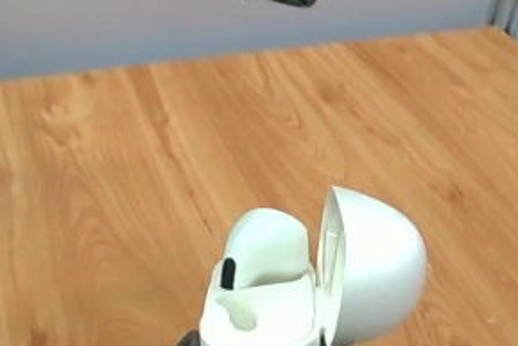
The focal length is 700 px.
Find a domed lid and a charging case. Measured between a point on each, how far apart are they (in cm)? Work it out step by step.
Domed lid: pixel (370, 248), depth ≈ 11.3 cm
Charging case: pixel (262, 332), depth ≈ 11.4 cm
Offset across the image ≈ 2.2 cm
Depth offset = 11.4 − 11.3 = 0.1 cm
Distance = √(offset across the image² + depth offset²) = √(2.2² + 0.1²) = 2.2 cm
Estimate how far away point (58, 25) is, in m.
0.695
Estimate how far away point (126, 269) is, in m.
0.495
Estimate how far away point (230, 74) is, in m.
0.720
